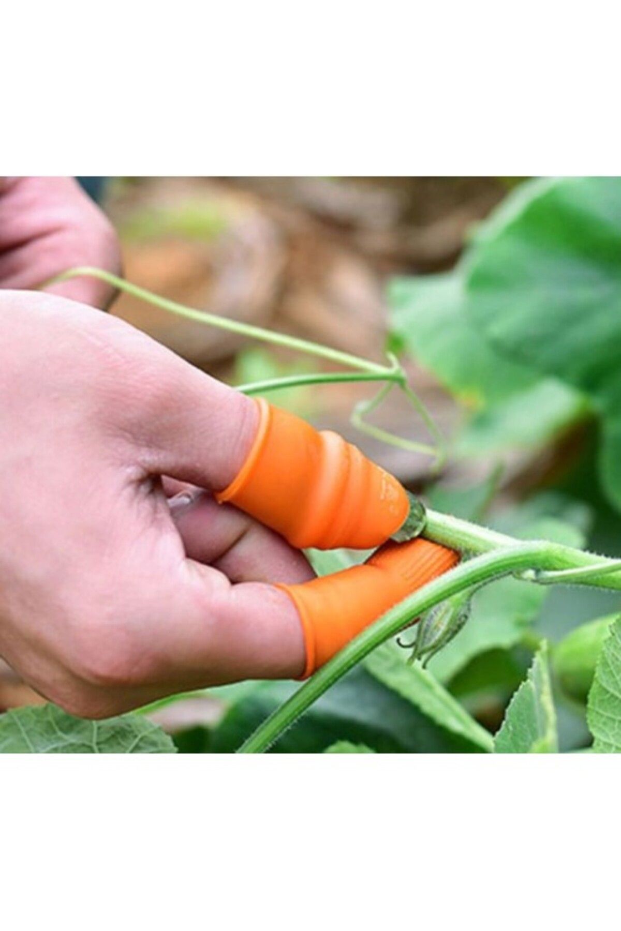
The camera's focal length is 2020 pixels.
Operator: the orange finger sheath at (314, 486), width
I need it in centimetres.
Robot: 2.8
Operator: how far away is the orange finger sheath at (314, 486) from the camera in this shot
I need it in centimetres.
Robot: 49.1
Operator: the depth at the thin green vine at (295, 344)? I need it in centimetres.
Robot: 62.2
